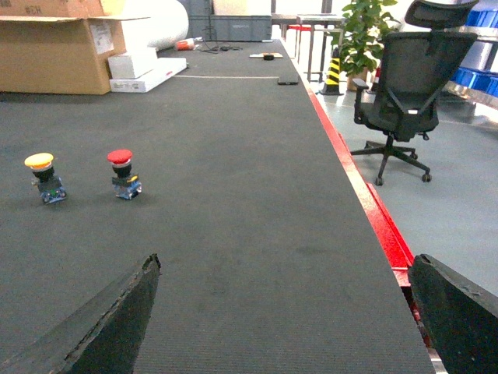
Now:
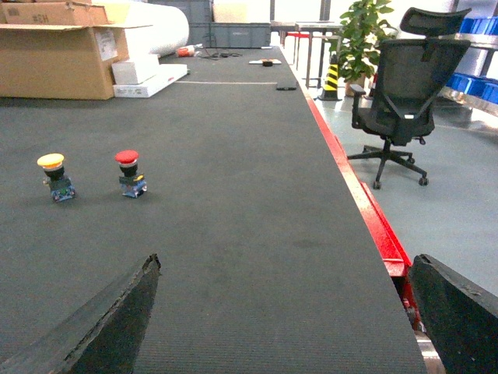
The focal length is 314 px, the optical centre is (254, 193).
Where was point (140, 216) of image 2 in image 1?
[134, 219]
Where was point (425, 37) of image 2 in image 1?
[430, 29]
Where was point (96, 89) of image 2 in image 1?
[92, 84]
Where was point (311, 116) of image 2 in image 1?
[314, 112]
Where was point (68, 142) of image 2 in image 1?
[60, 140]
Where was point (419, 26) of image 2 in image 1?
[423, 19]
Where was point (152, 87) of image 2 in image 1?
[150, 82]
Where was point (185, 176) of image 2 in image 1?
[182, 176]
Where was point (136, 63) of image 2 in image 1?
[133, 57]
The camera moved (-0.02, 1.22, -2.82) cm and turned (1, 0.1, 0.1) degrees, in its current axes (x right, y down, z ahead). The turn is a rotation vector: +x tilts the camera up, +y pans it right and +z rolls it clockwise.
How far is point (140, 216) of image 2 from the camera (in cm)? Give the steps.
In image 1: (134, 219)
Lens distortion: small
Without the rotation = (134, 219) rotated by (-1, -0.1, -0.1) degrees = (133, 225)
Shift in y = 225 - 216 = 9 px, too small to triangulate
Estimated depth: about 51.3 cm
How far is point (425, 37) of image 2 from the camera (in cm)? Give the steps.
In image 1: (430, 29)
Lens distortion: small
Without the rotation = (430, 29) rotated by (-1, -0.1, -0.1) degrees = (427, 36)
Shift in x = 427 - 425 = 2 px, too small to triangulate
Estimated depth: about 178.9 cm
